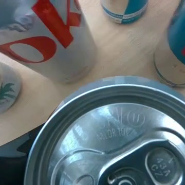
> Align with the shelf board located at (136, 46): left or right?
Right.
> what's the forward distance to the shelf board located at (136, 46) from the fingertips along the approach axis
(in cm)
About 9.2 cm.
